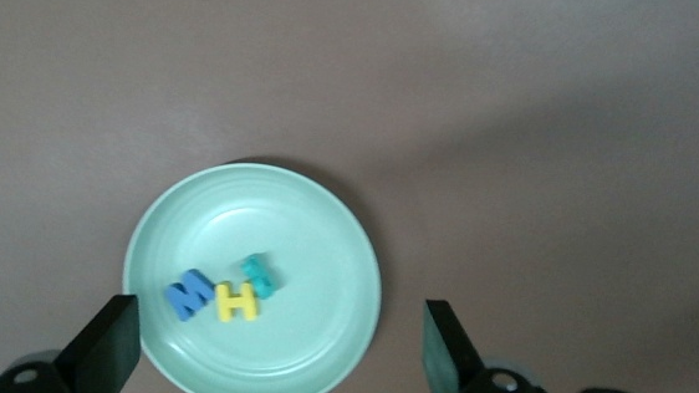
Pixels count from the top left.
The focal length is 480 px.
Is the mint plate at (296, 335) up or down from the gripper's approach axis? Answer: down
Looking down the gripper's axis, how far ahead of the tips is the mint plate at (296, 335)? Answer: 21.8 cm
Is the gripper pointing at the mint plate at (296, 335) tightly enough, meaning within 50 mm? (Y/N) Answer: N
